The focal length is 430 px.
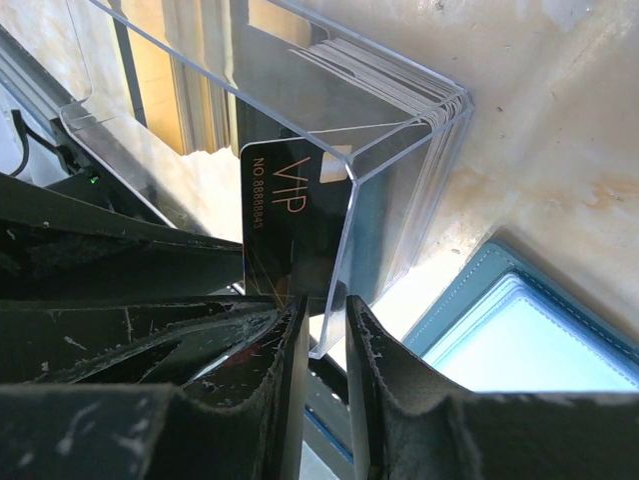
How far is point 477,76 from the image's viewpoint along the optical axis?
0.13 metres

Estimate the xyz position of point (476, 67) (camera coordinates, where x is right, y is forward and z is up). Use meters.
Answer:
(0.048, 0.130, 0.053)

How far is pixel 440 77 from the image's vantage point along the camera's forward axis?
14.0 centimetres

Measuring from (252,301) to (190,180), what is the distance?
0.21m

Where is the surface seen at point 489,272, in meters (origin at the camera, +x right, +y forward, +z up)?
(0.064, 0.160, -0.012)

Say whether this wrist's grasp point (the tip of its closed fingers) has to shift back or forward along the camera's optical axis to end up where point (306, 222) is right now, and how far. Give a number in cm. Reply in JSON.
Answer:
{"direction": "back", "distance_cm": 2.4}

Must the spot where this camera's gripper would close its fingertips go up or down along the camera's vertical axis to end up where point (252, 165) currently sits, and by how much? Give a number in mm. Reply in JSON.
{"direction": "up", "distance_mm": 42}

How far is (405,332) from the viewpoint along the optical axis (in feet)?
0.73

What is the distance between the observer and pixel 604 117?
0.369 ft

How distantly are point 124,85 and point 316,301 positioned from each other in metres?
0.18

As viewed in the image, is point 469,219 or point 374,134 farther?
point 469,219

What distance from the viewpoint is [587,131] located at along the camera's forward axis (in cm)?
11.7

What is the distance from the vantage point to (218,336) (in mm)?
113

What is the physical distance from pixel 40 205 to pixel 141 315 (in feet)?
0.11

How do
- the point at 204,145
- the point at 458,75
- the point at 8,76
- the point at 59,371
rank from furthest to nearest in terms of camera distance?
the point at 8,76
the point at 204,145
the point at 458,75
the point at 59,371

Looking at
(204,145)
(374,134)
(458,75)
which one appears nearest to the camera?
(374,134)

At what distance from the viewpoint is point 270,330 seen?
0.11 meters

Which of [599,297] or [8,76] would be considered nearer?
[599,297]

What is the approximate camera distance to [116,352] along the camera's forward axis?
8.6 cm

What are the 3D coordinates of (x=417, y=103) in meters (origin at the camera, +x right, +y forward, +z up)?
(0.029, 0.126, 0.040)

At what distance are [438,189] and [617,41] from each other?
0.07 m

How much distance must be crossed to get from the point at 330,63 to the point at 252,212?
0.06 m

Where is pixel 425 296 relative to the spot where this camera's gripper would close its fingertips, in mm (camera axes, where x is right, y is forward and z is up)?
(47, 50, -5)

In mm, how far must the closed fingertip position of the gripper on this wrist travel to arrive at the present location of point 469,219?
62

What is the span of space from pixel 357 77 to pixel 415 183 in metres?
0.04

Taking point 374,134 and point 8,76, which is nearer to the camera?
point 374,134

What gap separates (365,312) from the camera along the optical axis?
122 mm
